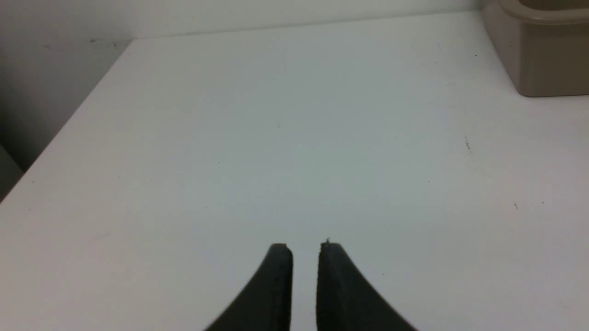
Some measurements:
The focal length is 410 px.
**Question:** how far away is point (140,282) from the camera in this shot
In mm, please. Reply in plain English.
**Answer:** The range from the camera to point (140,282) is 274 mm.

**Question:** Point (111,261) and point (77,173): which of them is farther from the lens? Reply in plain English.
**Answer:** Of point (111,261) and point (77,173), the one sitting further away is point (77,173).

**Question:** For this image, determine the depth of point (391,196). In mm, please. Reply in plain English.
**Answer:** In this image, the depth of point (391,196) is roughly 312 mm.

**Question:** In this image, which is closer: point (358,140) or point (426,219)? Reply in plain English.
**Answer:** Weighing point (358,140) against point (426,219) for camera distance, the nearer is point (426,219).

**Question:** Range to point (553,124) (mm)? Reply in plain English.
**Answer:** The depth of point (553,124) is 355 mm.

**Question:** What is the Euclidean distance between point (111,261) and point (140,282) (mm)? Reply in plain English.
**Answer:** The straight-line distance between point (111,261) and point (140,282) is 32 mm.

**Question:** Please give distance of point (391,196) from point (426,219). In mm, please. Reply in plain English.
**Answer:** Measured point to point, point (391,196) and point (426,219) are 32 mm apart.

